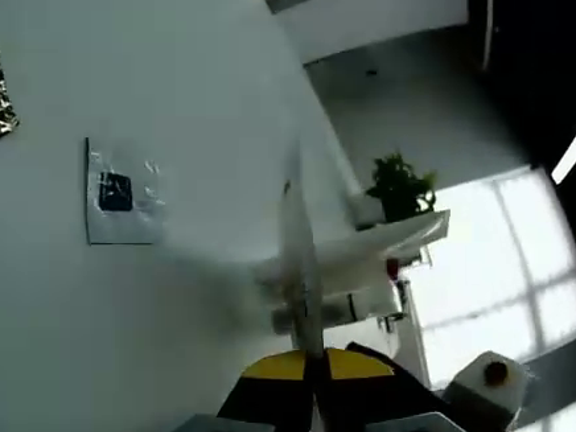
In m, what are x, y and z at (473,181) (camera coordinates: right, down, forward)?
(1.716, -0.344, 2.184)

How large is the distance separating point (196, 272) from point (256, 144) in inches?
9.01

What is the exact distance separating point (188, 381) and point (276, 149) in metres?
0.368

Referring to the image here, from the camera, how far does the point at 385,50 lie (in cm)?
287.9

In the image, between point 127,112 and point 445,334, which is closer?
point 127,112

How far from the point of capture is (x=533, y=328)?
1549 mm

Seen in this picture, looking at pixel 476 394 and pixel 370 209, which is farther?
pixel 370 209

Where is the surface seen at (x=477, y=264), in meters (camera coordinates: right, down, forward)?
(1.615, 0.403, 1.972)

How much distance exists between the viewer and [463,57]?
2.523 metres

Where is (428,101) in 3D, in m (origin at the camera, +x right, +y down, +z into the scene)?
(1.480, -1.259, 2.555)

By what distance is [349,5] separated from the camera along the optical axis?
200.4cm

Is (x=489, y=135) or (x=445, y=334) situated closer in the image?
(x=445, y=334)

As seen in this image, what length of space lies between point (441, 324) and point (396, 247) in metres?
2.264

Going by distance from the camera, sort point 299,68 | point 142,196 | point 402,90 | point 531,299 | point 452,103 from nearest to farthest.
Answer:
point 142,196 → point 299,68 → point 531,299 → point 452,103 → point 402,90

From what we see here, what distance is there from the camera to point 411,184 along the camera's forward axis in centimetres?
100.6

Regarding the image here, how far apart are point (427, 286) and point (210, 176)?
233.1 cm

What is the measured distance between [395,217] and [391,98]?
90.06 inches

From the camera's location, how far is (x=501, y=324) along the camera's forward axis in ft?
5.617

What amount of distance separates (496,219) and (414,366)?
4.867 ft

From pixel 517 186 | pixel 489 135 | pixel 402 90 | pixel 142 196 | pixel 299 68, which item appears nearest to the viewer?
pixel 142 196

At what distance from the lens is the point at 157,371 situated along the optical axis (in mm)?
127

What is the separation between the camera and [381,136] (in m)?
2.660

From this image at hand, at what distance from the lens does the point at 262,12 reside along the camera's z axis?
26.94 inches
